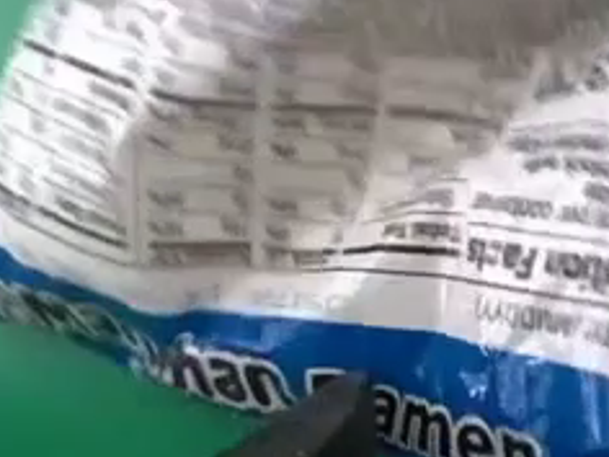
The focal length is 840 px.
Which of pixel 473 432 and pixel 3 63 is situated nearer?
pixel 473 432

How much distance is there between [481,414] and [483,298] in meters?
0.013

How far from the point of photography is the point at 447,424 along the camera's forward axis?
9.1 cm

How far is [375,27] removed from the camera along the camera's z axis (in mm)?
92

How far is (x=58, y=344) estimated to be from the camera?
15.8cm

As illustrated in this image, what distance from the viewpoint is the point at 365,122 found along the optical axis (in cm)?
9.7

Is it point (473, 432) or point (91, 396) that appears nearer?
point (473, 432)

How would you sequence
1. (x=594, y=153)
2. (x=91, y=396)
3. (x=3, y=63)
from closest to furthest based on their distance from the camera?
(x=594, y=153)
(x=91, y=396)
(x=3, y=63)

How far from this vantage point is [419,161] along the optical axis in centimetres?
9.7

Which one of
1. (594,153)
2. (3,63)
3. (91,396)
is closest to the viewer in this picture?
(594,153)

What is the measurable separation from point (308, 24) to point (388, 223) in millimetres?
24

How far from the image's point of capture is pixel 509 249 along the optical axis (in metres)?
0.089

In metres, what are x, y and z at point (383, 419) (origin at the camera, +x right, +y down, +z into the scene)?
(0.010, 0.023, 0.099)

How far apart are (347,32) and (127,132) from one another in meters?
0.029

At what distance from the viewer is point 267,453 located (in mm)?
81

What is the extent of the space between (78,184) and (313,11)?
37mm

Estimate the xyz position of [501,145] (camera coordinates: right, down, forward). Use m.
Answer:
(0.022, -0.009, 0.092)

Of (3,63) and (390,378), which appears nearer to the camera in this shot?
(390,378)

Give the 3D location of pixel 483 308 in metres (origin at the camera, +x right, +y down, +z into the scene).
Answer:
(0.020, 0.009, 0.089)

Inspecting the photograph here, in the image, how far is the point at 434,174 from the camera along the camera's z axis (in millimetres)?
96

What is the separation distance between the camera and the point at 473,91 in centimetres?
9.3

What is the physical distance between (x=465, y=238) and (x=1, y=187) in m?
0.061
